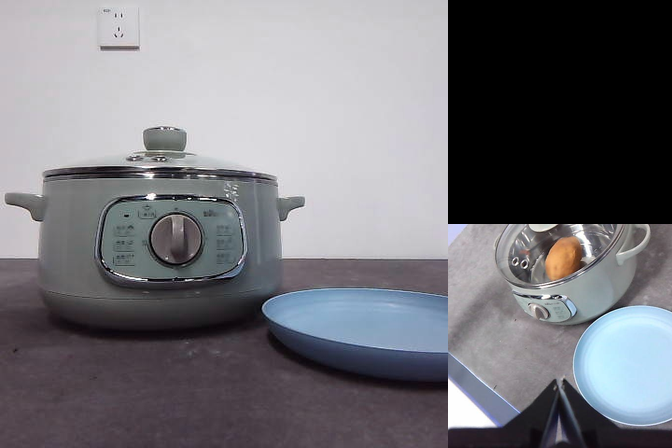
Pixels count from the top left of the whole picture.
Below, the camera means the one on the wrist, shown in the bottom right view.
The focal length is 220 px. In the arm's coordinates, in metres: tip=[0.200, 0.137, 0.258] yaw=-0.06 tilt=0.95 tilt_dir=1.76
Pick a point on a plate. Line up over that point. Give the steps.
Plate: at (640, 364)
Spot straight below the gripper: (612, 439)
Offset right in the image ≈ 0.061 m
Offset up in the image ≈ 0.109 m
Image right, in the arm's axes = (cos(yaw), sin(yaw)) = (cos(-0.06), sin(-0.06)) = (0.998, -0.060)
Image up, in the arm's axes = (-sin(yaw), cos(yaw)) = (0.060, 0.998)
Move = offset right · image right + offset up · image up = 0.061 · (0.998, -0.060) + 0.109 · (0.060, 0.998) = (0.067, 0.105) m
Goal = tip + move = (0.200, 0.137) + (0.067, 0.105) = (0.267, 0.242) m
Distance to move = √(0.067² + 0.105²) = 0.125 m
Lined up to begin with (within 0.02 m)? 0.125 ≥ 0.02, so no
